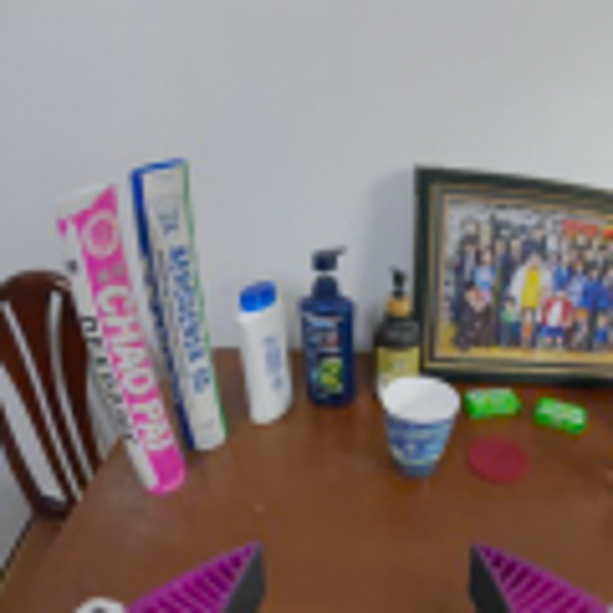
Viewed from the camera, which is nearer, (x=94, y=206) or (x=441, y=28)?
(x=94, y=206)

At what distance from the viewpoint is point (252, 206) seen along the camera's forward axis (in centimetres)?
74.9

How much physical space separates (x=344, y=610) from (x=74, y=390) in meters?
0.702

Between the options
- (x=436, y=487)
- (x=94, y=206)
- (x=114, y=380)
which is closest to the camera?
(x=94, y=206)

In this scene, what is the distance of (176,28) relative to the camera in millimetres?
640

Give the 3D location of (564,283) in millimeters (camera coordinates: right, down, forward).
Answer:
(409, -51, 634)

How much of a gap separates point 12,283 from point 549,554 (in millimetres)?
987

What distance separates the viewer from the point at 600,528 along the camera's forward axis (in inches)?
15.97

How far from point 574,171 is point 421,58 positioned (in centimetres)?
30.9

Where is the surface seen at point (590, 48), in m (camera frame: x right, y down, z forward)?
(0.435, -0.461, 0.531)

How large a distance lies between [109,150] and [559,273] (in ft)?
2.675

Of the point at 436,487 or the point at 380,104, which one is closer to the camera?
the point at 436,487

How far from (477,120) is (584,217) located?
0.231 metres

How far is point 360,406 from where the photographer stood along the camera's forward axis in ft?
2.205

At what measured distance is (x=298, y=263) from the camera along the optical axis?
0.774 meters

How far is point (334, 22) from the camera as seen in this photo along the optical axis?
0.607m

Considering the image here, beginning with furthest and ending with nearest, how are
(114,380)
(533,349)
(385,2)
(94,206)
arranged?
(533,349) > (385,2) > (114,380) > (94,206)

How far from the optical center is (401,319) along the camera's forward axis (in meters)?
0.626

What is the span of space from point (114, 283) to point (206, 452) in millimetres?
294

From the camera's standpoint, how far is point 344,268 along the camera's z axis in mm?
763

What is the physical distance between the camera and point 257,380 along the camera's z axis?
0.624 metres

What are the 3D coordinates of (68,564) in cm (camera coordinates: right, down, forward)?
(-30.8, 29.4, 42.1)

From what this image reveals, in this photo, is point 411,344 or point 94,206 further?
point 411,344
